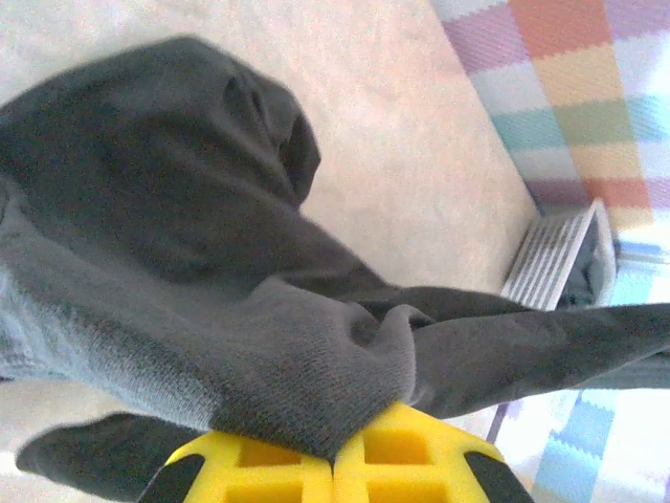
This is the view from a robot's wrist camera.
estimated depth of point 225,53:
31.8 centimetres
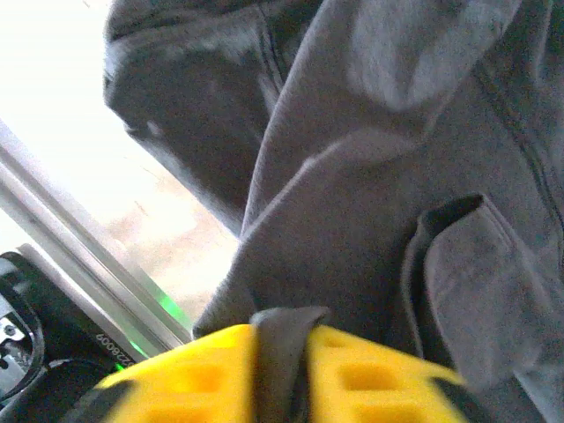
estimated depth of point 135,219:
20.1 centimetres
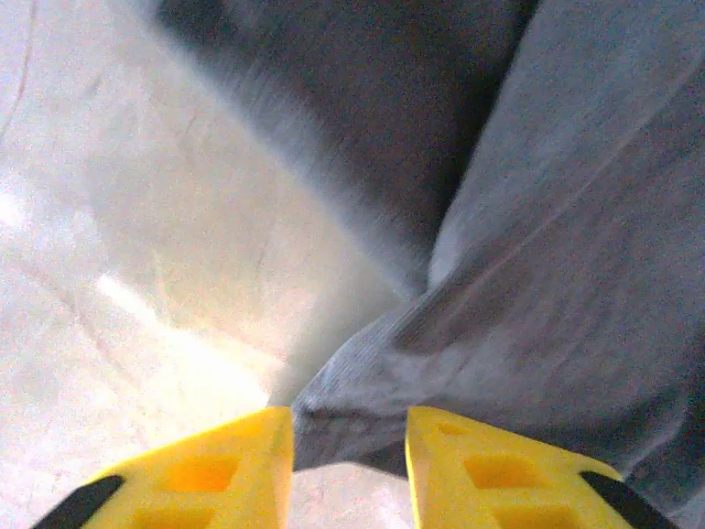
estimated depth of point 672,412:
15.3 centimetres
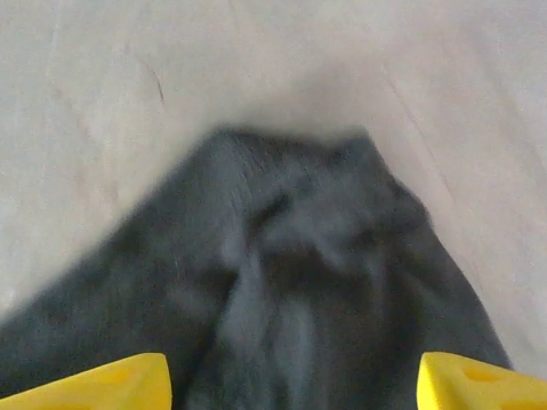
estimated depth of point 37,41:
12.7 centimetres
